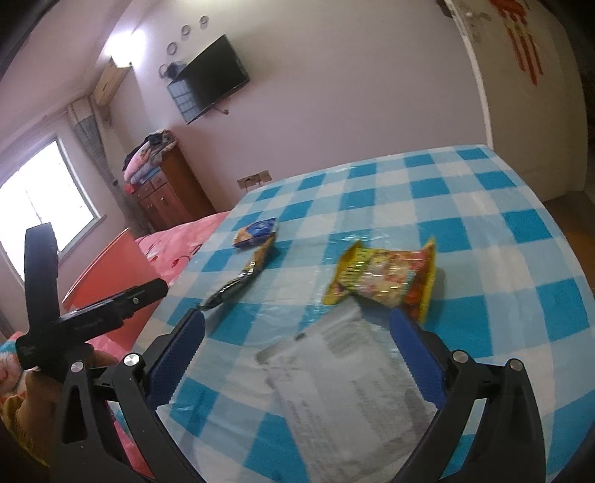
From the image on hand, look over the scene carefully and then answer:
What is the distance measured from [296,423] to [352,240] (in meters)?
0.21

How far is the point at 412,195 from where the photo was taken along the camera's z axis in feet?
0.97

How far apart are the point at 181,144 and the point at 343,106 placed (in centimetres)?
152.9

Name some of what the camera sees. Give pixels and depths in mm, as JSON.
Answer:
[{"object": "noodle packet", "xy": [387, 277], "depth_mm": 179}, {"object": "white printed sheet", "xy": [346, 390], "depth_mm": 125}]

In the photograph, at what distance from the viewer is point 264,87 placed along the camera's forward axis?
4.084 ft

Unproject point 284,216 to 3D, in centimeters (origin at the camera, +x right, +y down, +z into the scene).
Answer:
(-2.6, -5.2, 40.1)

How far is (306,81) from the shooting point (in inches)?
45.16

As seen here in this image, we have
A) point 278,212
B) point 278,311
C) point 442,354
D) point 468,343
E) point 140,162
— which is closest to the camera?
point 442,354

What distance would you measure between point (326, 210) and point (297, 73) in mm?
1269

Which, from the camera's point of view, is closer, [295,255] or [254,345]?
[254,345]

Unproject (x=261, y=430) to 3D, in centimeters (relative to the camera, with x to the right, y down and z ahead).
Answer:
(-3.0, 14.6, 13.6)

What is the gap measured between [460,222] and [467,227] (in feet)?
0.04

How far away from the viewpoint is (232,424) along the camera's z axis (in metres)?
0.15

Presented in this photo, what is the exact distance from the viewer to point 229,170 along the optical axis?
185.7 centimetres

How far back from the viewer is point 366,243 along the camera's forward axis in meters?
0.26

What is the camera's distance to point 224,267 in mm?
352

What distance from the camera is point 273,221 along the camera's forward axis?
384mm

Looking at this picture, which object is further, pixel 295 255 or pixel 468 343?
pixel 295 255
